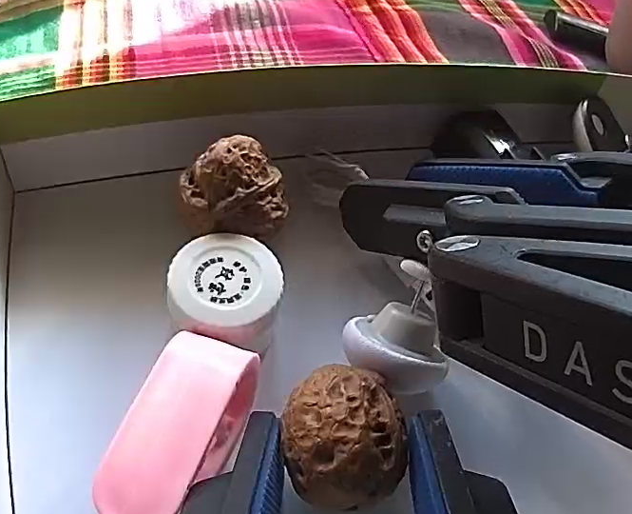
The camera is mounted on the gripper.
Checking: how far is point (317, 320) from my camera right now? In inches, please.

5.9

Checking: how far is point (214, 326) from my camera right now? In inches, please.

4.9

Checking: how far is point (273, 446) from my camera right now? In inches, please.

4.2

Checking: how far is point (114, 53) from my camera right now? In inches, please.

8.2

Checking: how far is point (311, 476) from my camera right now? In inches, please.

4.2

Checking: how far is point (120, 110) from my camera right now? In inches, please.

5.9

